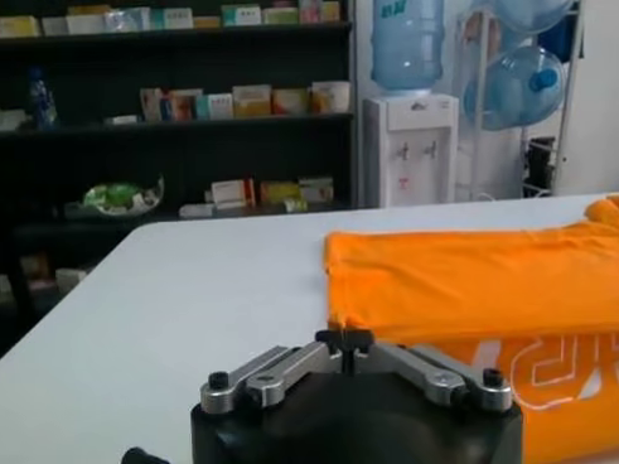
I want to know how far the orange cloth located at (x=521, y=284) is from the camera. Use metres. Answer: about 0.385 metres
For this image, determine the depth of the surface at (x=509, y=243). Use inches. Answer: about 18.3 inches
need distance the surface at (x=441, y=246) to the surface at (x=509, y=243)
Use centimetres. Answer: about 7.7 centimetres
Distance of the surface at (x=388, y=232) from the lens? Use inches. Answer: about 20.9 inches
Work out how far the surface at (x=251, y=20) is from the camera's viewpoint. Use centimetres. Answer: about 154.8 centimetres
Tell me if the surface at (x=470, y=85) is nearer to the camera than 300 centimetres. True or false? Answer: true
